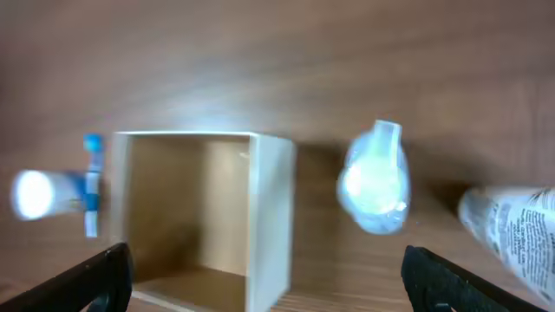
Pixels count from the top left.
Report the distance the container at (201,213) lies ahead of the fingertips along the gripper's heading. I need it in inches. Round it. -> ~11 in
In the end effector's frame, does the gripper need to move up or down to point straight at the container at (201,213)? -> down
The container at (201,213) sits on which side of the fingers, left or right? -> left
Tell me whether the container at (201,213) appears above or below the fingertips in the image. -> above
